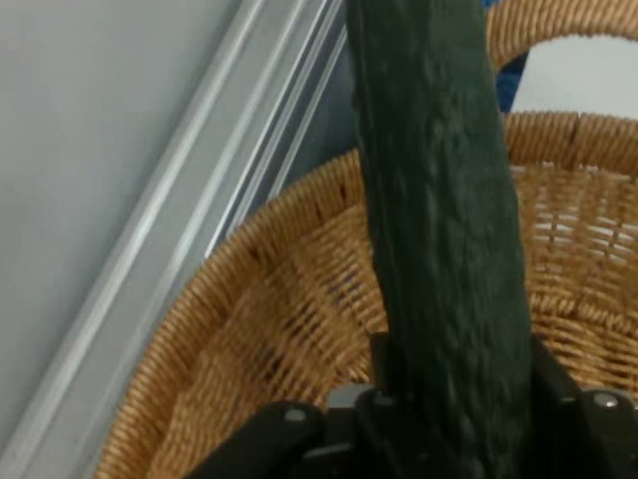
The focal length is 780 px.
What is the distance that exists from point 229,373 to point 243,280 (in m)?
0.034

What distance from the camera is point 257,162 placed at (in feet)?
1.503

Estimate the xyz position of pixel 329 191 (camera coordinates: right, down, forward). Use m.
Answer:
(0.004, -0.017, 0.280)

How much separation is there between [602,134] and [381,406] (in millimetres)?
173

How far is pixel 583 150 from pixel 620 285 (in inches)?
2.21

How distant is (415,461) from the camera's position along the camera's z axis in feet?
0.369

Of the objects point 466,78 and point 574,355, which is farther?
point 574,355

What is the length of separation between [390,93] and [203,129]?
0.344 meters

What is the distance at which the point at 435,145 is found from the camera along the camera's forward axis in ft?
0.437

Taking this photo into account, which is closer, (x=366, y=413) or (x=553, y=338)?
(x=366, y=413)

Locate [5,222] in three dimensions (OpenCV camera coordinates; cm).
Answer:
(-14.9, -0.8, 37.7)

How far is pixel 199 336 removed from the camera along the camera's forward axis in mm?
266

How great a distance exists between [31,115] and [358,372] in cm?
20.2

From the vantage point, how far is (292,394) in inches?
11.58

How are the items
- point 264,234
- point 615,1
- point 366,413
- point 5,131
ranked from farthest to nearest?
point 5,131, point 264,234, point 615,1, point 366,413

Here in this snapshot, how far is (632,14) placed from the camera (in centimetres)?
23.5

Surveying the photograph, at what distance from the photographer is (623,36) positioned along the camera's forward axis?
23.8 cm

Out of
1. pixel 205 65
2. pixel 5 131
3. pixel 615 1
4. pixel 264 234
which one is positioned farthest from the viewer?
pixel 205 65

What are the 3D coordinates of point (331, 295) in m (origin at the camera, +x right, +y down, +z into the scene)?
(0.005, 0.021, 0.299)

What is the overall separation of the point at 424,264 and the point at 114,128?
0.326 meters

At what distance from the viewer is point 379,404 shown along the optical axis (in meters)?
0.132

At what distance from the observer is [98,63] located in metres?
0.408
